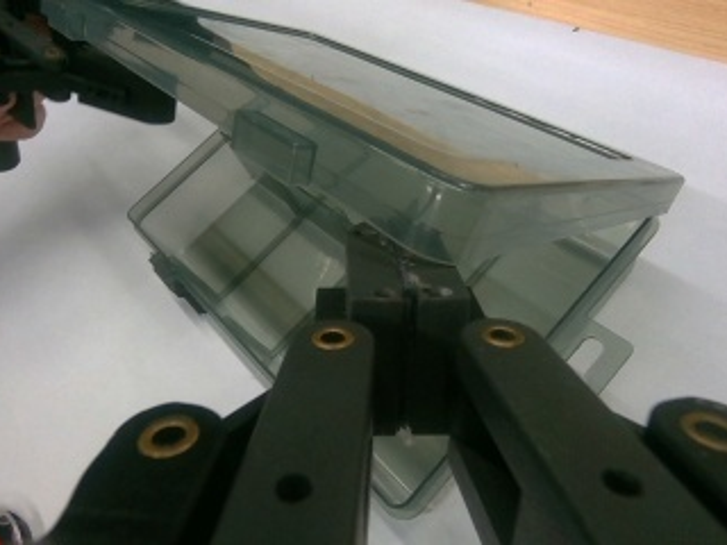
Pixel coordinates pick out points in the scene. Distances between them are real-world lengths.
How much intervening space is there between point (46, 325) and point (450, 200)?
0.289 meters

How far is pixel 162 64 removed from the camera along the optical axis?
143 mm

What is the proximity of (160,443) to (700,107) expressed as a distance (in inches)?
10.29

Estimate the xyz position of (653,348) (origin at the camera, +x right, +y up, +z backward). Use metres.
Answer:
(0.106, -0.028, -0.183)

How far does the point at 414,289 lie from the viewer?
87 mm

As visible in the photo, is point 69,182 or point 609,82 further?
point 69,182

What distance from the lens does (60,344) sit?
0.274m

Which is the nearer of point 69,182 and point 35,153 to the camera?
point 69,182

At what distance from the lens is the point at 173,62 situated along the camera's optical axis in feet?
0.458

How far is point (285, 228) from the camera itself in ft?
0.862

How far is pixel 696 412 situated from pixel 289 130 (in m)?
0.081

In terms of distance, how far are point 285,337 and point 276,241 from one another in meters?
0.056

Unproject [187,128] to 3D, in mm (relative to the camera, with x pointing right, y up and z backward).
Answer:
(-122, 100, -340)

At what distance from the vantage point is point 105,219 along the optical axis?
31.7cm

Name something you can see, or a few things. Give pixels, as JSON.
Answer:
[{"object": "lid", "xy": [382, 126]}]

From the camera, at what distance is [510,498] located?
70 millimetres

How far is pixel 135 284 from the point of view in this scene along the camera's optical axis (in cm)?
27.9

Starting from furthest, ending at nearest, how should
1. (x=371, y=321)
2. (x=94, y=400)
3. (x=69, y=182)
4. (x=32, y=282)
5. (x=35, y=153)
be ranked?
(x=35, y=153) → (x=69, y=182) → (x=32, y=282) → (x=94, y=400) → (x=371, y=321)
